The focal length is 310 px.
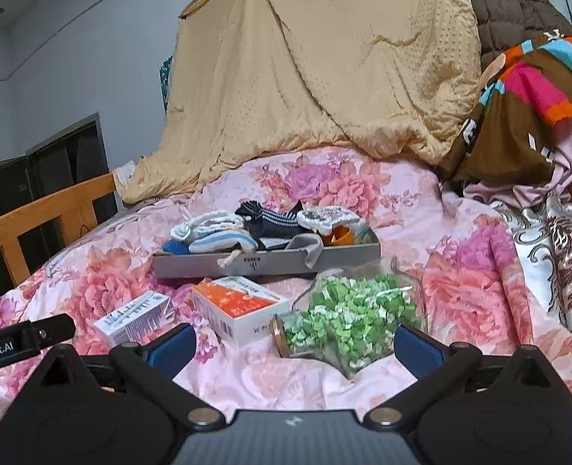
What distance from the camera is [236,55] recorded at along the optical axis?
3.192 feet

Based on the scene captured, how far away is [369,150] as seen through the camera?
2.363ft

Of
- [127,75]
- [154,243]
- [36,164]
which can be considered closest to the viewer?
[154,243]

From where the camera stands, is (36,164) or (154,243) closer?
(154,243)

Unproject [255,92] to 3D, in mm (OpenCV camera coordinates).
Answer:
(-102, -455, 929)

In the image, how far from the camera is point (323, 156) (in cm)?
78.2

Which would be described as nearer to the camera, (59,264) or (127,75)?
(59,264)

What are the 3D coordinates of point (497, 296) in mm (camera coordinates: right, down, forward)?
(252, 72, 302)

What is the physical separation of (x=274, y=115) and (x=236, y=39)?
0.428m

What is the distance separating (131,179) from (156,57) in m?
0.848

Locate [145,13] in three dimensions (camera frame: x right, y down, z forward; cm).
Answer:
(-72.1, -112.8, 117.2)

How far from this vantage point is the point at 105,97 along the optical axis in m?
1.376

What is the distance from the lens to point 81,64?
1.338m

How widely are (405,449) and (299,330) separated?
273 millimetres

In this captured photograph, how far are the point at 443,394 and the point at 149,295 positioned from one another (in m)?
0.427

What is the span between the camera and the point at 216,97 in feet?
3.466

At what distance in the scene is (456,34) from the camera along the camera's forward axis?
0.578m

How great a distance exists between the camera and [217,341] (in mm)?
331

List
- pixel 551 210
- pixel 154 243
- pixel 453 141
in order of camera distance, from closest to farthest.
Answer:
pixel 551 210 < pixel 154 243 < pixel 453 141

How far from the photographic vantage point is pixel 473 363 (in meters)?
0.070

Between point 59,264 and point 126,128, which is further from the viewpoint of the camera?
point 126,128

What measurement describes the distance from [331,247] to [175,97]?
1.062m

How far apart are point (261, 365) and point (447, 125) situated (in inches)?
26.25
